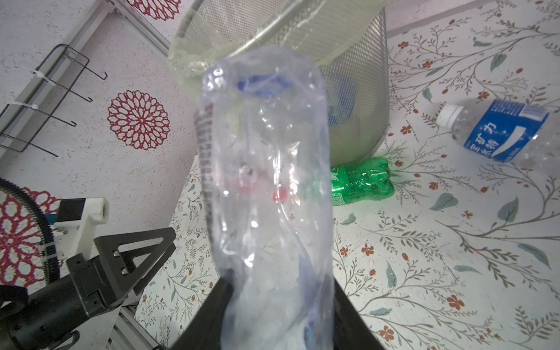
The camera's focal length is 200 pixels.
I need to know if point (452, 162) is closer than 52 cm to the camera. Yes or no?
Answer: yes
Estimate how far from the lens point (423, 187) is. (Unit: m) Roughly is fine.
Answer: 0.30
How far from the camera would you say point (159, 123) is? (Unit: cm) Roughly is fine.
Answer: 66
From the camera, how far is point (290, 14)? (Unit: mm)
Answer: 135
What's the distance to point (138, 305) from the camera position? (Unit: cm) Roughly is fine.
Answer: 54
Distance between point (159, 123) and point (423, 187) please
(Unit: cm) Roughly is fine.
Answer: 74
